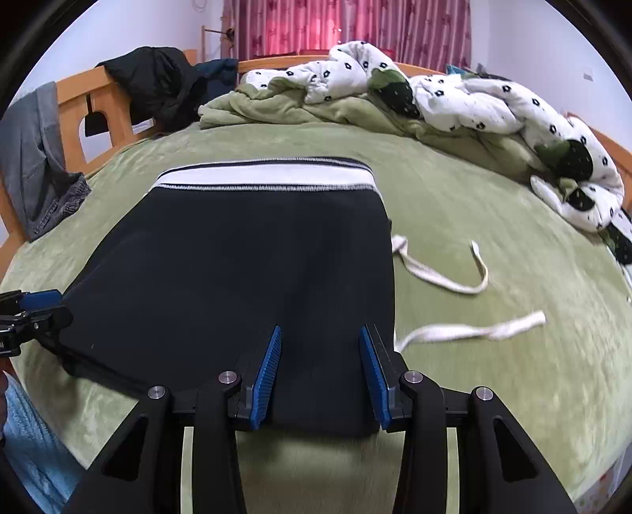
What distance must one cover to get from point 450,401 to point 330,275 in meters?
0.11

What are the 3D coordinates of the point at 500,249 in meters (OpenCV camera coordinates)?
(0.246, -0.027, 0.266)

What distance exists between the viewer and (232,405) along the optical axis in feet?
0.21

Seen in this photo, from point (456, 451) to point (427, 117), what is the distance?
27.78 inches

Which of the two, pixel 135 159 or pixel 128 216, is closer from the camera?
pixel 128 216

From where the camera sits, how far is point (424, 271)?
0.23 m

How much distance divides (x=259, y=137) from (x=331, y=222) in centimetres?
51.0

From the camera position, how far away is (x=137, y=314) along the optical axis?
132mm

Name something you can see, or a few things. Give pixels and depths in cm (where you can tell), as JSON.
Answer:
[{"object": "curtain", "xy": [348, 28]}, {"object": "quilt", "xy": [474, 99], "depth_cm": 41.5}]

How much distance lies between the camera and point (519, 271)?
0.768 ft

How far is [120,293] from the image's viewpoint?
143mm

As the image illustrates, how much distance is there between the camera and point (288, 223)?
193 millimetres

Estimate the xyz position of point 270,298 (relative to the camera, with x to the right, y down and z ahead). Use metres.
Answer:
(-0.031, 0.018, 0.148)

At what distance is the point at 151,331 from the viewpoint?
0.409 feet

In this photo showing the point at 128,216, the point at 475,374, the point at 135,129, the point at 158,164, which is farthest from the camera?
the point at 135,129

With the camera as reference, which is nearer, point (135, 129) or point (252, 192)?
point (252, 192)

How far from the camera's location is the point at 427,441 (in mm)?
48

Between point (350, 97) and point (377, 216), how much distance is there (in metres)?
0.63
